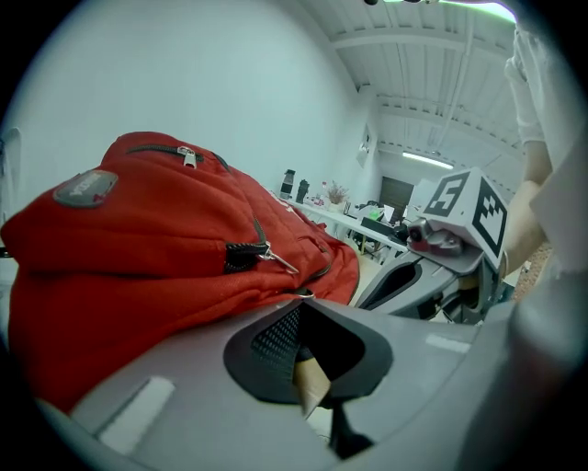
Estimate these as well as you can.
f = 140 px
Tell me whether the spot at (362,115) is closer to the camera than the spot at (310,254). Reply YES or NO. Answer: NO
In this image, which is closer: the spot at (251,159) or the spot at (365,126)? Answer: the spot at (251,159)
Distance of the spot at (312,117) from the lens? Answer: 114.5 cm
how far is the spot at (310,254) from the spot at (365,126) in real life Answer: 237.6 cm
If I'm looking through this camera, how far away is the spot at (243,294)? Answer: 6.8 cm
